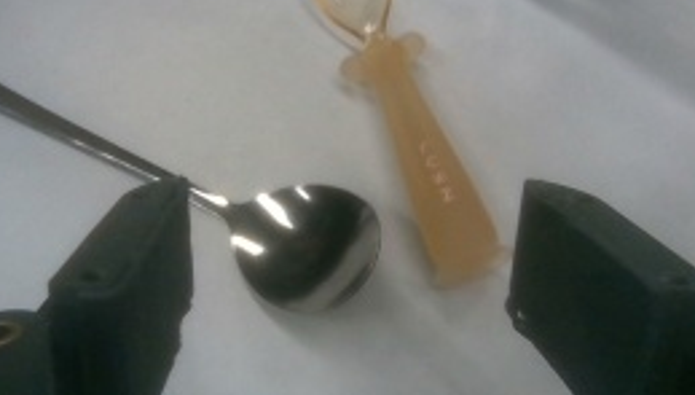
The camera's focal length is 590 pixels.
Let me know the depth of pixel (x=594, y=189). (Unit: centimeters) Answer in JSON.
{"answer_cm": 16.8}
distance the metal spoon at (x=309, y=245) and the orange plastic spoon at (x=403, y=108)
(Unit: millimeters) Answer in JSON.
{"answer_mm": 52}
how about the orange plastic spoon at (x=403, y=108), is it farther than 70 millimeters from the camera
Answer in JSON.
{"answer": true}
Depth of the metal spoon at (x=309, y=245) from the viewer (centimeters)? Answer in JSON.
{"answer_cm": 14.7}
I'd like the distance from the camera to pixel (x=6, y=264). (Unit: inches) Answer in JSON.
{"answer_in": 7.0}
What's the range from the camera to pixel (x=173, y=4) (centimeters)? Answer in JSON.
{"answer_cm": 21.5}
